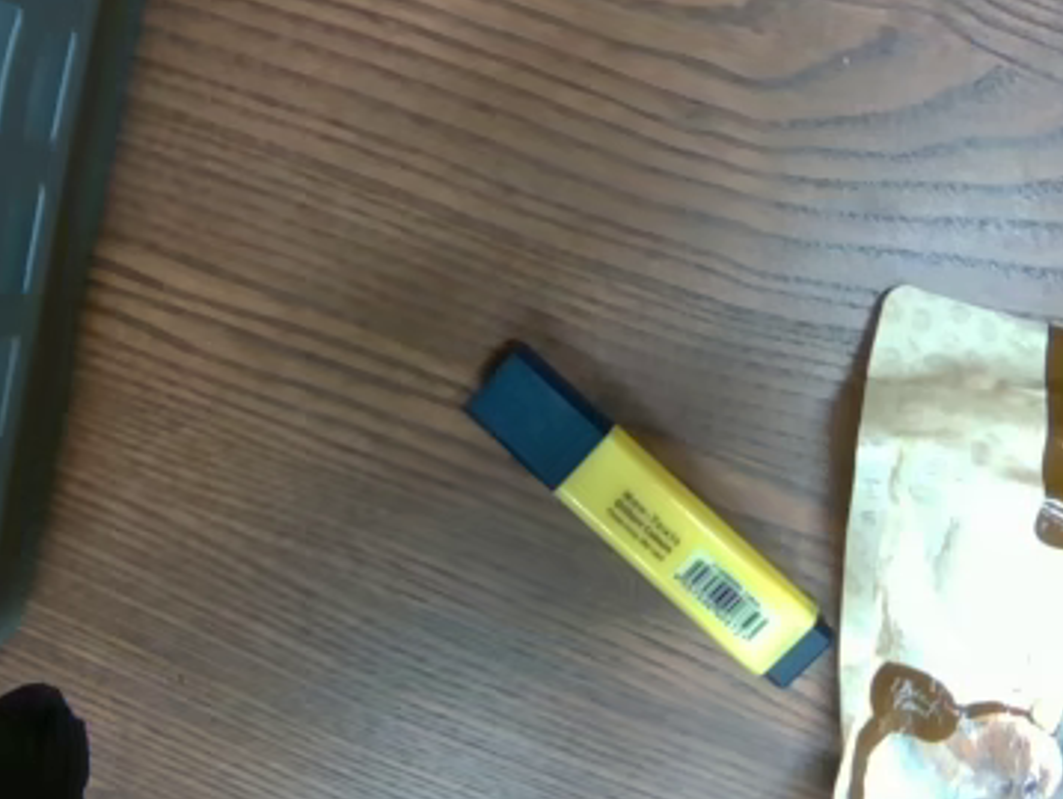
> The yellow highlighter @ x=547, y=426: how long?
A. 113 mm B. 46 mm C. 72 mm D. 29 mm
A
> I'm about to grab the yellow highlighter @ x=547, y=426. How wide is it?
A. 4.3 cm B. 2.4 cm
B
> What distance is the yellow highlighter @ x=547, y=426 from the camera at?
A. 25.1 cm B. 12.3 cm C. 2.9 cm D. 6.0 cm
A
